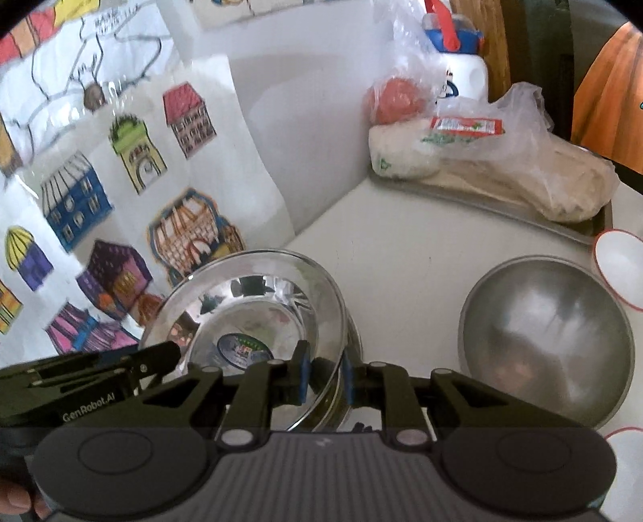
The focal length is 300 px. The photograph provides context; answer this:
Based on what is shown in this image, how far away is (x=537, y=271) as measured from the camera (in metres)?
0.166

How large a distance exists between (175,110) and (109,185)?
0.081 metres

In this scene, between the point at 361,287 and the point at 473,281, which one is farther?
the point at 361,287

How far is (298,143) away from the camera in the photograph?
297 millimetres

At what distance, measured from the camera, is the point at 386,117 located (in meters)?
0.311

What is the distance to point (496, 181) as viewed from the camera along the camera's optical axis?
0.839 feet

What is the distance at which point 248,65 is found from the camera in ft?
0.710

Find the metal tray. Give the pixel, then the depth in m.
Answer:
(502, 209), 0.258 m

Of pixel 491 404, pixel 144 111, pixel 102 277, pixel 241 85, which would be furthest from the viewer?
pixel 241 85

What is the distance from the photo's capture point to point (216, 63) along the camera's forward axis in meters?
0.185

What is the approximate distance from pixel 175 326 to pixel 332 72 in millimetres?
307

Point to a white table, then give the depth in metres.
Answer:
[402, 257], 0.274 metres

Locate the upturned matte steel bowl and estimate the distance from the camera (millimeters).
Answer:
(547, 345), 151 millimeters

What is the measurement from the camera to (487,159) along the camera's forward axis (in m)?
0.249

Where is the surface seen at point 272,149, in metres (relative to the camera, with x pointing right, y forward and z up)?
(-0.053, 0.279, 0.132)

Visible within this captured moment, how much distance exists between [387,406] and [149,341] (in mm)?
183

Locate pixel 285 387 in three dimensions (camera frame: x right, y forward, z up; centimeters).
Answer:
(-1.3, 9.4, -3.6)

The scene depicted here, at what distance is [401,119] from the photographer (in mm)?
304

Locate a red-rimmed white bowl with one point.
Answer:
(621,265)

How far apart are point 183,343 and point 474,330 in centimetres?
19.4

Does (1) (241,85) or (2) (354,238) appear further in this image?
(2) (354,238)
